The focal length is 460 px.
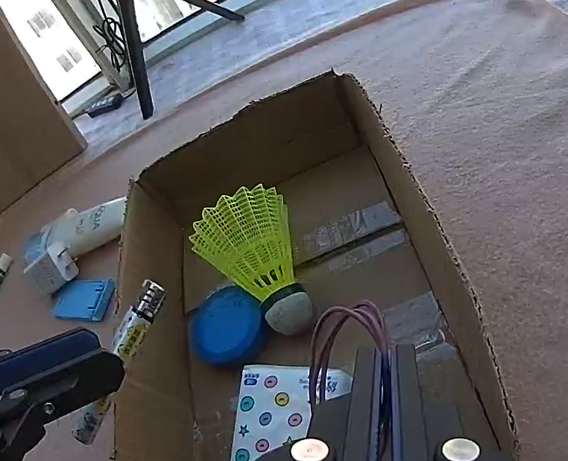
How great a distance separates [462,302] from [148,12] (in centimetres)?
64.5

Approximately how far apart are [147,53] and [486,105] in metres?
0.522

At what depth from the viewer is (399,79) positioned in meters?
0.357

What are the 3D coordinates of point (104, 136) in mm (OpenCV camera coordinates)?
(-239, -120, 563)

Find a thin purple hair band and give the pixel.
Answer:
(345, 328)

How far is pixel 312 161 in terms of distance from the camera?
0.325m

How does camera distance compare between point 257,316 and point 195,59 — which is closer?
point 257,316

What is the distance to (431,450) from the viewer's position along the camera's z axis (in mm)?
77

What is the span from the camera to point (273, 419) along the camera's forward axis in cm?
19.5

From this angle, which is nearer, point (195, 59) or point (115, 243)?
point (115, 243)

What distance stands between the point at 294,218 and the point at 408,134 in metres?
0.101

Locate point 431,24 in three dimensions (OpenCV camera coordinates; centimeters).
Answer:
(13.2, -19.8, 39.0)

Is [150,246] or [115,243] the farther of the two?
[115,243]

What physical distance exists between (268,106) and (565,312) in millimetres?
219

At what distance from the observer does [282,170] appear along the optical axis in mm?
328

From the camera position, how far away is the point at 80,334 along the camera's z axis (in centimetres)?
20.0

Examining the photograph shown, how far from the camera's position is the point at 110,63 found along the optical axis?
1.956 feet

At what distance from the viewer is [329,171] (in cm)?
31.8
